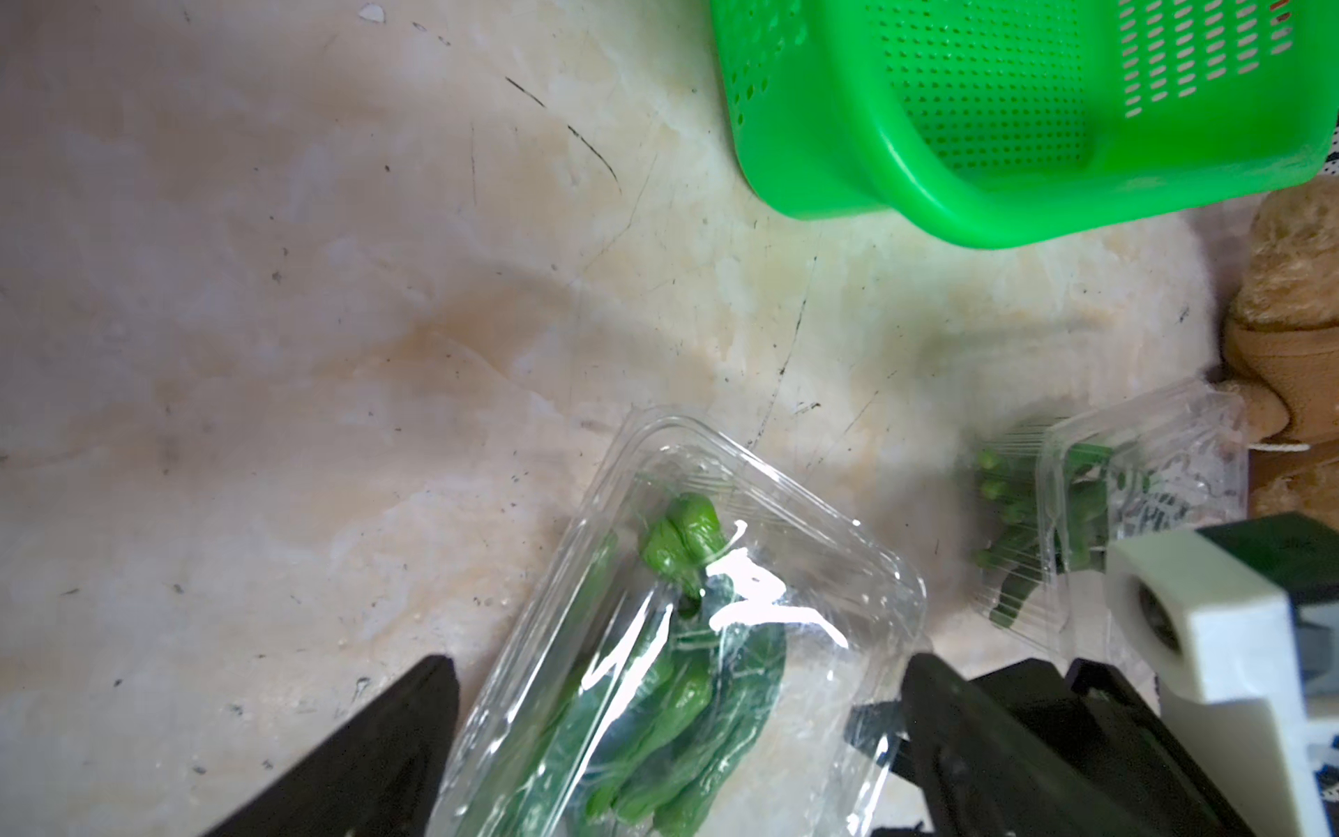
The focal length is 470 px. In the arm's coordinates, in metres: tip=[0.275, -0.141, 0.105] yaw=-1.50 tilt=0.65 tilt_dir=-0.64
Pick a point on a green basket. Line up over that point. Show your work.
Green basket: pixel (1020, 120)
Going straight down, the gripper lands at: (566, 555)
Gap right in the image ≈ 0.273 m
Gap up in the image ≈ 0.220 m
Image right, in the arm's axes = (cos(yaw), sin(yaw)) = (cos(-1.50), sin(-1.50)) = (0.071, -0.997)
Image up, in the arm's axes = (-sin(yaw), cos(yaw)) = (0.997, 0.071)
Move = gap right × image right + gap up × image up = 0.273 × (0.071, -0.997) + 0.220 × (0.997, 0.071) = (0.239, -0.257) m
Goal = tip + move = (0.275, -0.141) + (0.239, -0.257) = (0.514, -0.398) m
Distance to move = √(0.239² + (-0.257)²) = 0.351 m
Lined up already (within 0.02 m)? 0.351 ≥ 0.02, so no
